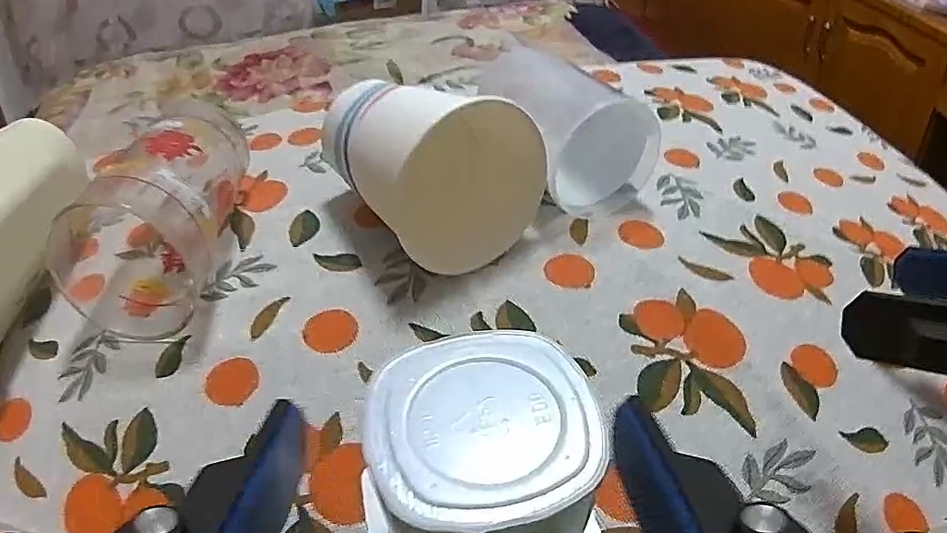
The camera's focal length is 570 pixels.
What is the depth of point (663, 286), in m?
0.220
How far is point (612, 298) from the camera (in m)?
0.217
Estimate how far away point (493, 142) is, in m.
0.206
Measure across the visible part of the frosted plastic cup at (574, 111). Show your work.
Actual size ≈ 9.0 cm
Endpoints: (533, 49), (631, 198)
Apparent size = √((631 - 533)² + (198 - 49)²) = 178 px
